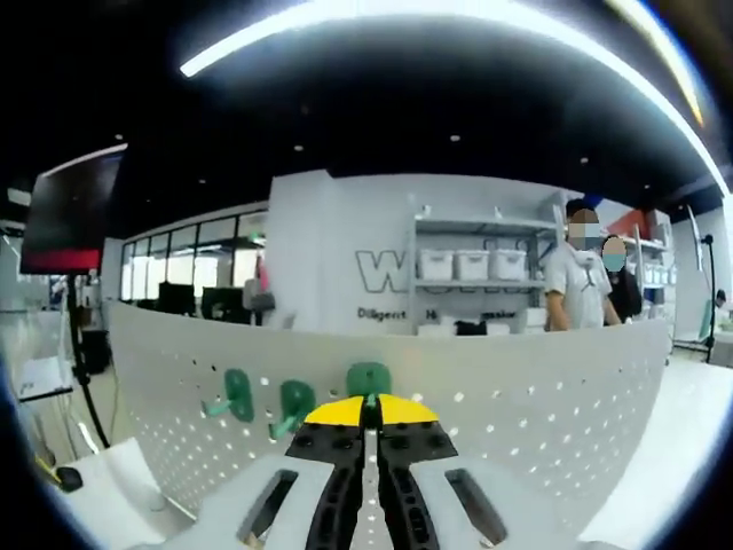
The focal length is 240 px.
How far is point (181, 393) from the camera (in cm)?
16.2
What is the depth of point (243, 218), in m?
3.490
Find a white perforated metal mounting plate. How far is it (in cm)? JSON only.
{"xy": [515, 424], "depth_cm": 12.5}
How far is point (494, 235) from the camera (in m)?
2.397
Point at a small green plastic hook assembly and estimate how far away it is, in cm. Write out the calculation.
Pixel: (369, 378)
Opposite edges: (347, 385), (391, 385)
Size in the image = 391 - 347 = 44 px
True size ~ 2.5 cm
Depth = focal length * true size / size in the image = 240 * 2.5 / 44 = 13.6 cm
